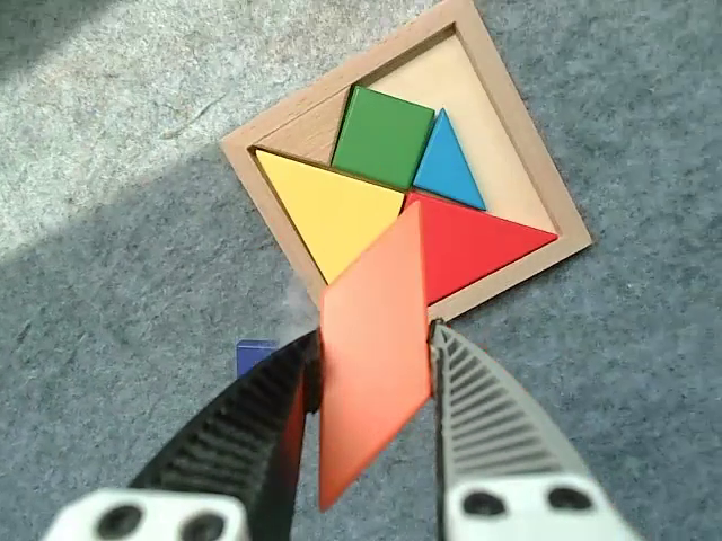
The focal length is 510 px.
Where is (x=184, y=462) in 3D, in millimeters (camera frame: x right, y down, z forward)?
(-29, 32, 84)

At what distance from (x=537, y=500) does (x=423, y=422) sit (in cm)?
18.2

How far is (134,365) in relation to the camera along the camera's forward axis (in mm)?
253

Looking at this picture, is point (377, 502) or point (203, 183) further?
point (377, 502)

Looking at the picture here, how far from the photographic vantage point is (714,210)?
224 mm

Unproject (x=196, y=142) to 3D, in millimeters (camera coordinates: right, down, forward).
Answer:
(-75, -58, 232)

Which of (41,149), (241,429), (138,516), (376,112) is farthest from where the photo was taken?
(41,149)

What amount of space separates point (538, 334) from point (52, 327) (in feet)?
0.77

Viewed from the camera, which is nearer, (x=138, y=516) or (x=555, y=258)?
(x=138, y=516)

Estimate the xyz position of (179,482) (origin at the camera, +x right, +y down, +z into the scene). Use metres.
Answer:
(-0.028, 0.033, 0.080)

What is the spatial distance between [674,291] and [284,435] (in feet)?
0.68

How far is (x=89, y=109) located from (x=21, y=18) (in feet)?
0.16

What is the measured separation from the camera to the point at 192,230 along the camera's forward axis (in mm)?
240

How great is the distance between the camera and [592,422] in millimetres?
245

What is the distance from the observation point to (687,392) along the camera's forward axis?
0.784ft

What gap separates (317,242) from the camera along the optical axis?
0.23 meters

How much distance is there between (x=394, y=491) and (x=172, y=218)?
173 millimetres

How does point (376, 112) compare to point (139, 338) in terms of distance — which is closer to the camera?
point (376, 112)

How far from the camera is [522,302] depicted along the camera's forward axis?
0.776 feet

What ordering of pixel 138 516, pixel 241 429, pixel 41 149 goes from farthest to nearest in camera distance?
pixel 41 149 > pixel 241 429 > pixel 138 516

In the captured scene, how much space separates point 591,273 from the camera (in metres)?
0.23

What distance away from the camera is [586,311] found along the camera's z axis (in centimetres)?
23.6

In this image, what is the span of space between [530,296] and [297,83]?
143mm
